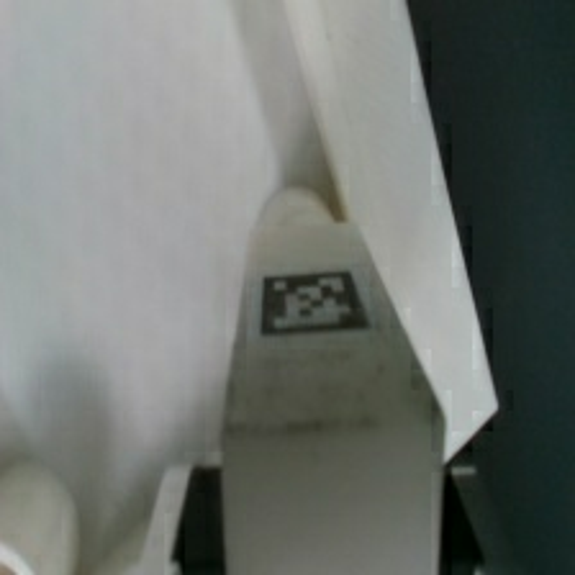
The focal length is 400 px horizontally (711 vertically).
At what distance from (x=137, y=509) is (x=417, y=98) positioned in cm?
13.0

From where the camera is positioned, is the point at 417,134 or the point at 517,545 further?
the point at 517,545

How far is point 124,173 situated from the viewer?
5.39 inches

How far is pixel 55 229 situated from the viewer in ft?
0.453

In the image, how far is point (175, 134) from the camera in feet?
0.447

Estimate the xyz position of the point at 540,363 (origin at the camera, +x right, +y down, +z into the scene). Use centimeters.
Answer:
(9.9, 1.8, 16.3)

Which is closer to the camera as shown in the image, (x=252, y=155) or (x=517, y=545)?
(x=252, y=155)

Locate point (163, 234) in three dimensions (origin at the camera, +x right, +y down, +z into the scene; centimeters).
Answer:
(-4.5, -0.9, 14.1)

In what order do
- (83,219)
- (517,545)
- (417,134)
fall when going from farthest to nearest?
1. (517,545)
2. (83,219)
3. (417,134)

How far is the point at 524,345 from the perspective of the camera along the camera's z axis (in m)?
0.161

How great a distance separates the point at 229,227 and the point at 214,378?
0.033 meters

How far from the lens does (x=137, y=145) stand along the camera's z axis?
136mm

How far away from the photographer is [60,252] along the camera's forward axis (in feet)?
0.457

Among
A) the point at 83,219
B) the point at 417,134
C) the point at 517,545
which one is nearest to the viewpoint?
the point at 417,134

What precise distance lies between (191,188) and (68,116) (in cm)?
4.1

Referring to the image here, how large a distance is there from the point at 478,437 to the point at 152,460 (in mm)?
130

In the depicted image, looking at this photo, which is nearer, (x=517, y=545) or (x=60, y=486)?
(x=60, y=486)

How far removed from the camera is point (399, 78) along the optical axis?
0.112m

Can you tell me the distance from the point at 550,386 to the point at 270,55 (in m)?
0.133

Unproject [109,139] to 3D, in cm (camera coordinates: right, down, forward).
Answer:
(-6.1, -2.7, 13.5)

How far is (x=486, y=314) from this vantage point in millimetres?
157

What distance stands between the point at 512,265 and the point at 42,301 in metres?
0.171

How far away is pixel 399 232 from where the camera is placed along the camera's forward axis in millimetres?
120
